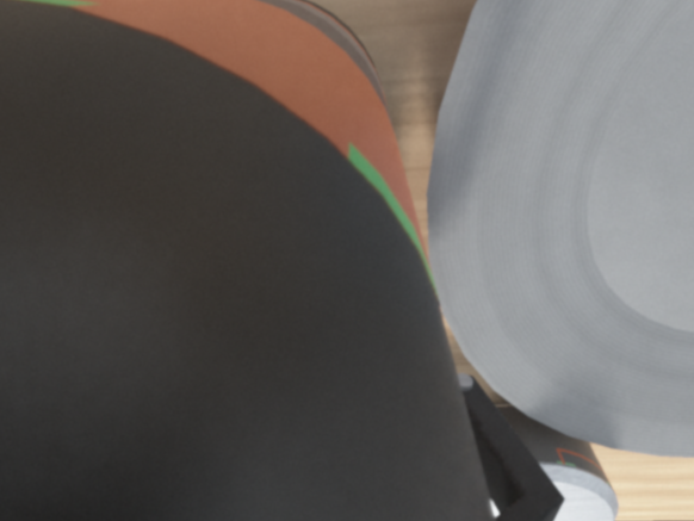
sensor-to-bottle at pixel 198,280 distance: 11 mm
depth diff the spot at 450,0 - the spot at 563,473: -55 mm
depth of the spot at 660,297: 148 mm
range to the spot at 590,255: 139 mm
